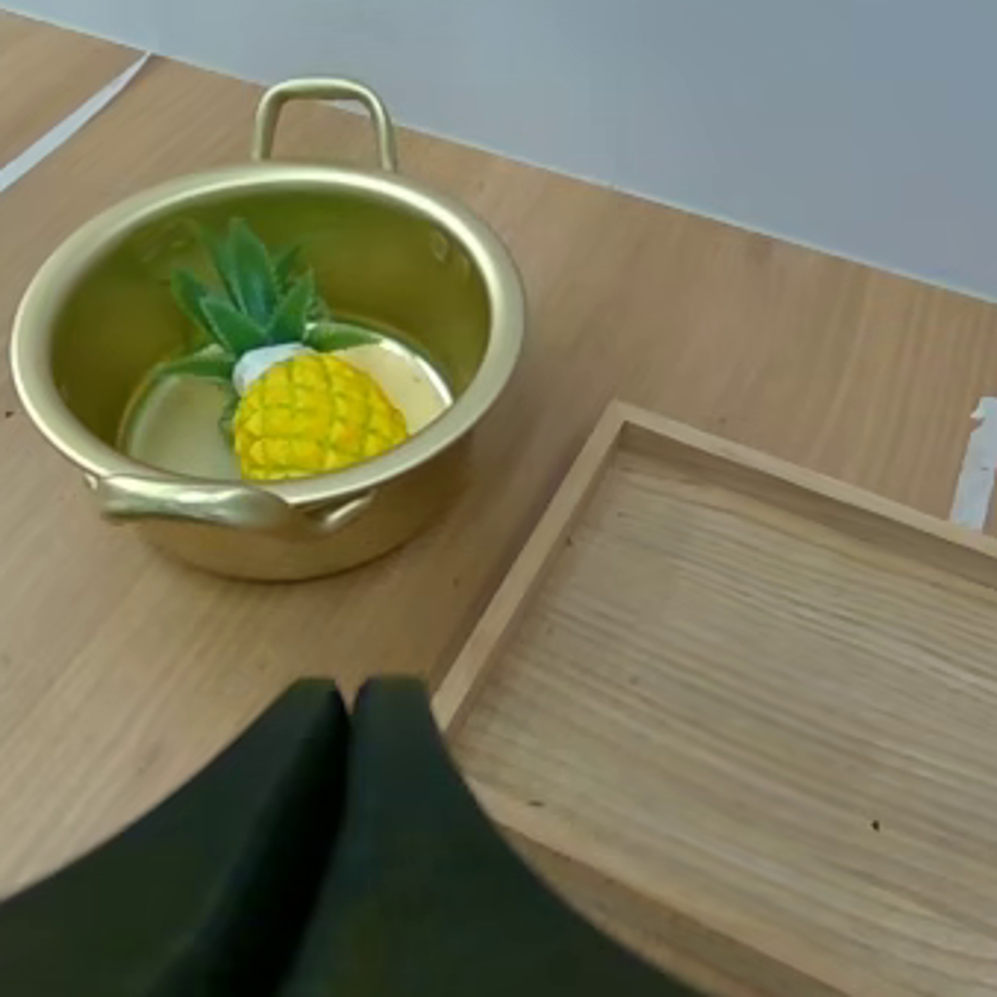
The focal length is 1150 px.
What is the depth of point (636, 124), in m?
0.51
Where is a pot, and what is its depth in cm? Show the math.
Pixel: (407, 263)
Edges: (155, 188), (420, 530)
Apparent size = sqrt((420 - 155)^2 + (530 - 188)^2) = 433 px
Physical size ≈ 15.9 cm
Distance = focal length * physical size / apparent size = 1150 * 15.9 / 433 = 42.2 cm
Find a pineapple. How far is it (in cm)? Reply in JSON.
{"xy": [310, 410], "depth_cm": 36.9}
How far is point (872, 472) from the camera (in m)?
0.43
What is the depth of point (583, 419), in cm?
44.2
